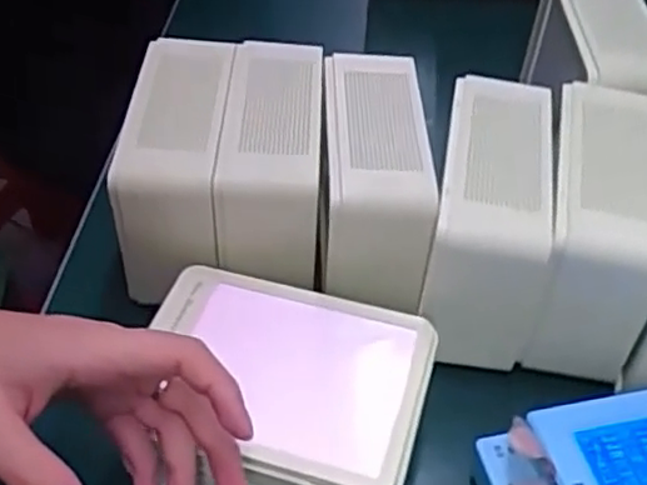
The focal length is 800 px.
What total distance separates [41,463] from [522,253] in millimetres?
229

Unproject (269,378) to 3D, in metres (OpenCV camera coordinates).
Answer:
(-0.029, 0.073, 0.428)

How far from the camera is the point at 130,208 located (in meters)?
0.412

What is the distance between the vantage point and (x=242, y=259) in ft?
1.381

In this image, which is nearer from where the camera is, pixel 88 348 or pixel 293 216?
pixel 88 348

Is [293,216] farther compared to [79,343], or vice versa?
[293,216]

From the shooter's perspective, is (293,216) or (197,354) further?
(293,216)

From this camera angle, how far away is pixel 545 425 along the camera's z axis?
37.0 cm

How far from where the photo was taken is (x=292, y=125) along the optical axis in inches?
19.48

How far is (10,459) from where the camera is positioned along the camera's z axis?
280mm

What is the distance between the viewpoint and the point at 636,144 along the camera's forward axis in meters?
0.444

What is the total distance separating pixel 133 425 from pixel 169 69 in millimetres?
232

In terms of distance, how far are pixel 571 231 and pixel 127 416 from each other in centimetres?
22.0

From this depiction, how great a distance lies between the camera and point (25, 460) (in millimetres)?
281

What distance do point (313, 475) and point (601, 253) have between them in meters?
0.166

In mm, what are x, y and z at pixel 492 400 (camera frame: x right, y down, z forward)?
(91, 85, 434)

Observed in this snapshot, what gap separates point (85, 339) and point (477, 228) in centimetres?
18.8

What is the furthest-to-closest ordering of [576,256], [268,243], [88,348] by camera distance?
[268,243], [576,256], [88,348]

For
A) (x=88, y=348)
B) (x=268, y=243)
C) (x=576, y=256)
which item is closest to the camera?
(x=88, y=348)

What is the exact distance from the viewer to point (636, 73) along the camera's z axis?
47.7cm

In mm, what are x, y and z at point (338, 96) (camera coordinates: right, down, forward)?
(9, -88, 481)

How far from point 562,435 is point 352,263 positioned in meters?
0.135

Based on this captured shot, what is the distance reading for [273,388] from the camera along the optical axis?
1.405ft
